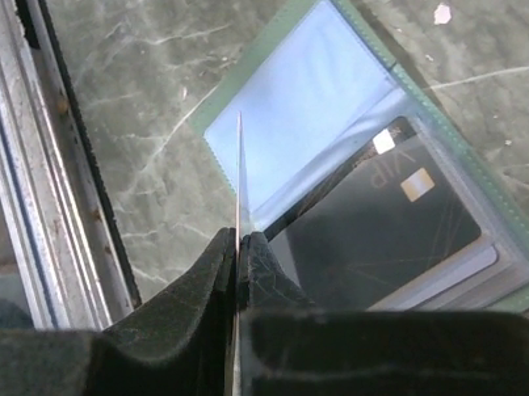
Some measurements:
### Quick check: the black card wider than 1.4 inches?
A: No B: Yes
B

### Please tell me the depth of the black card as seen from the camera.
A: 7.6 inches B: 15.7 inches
A

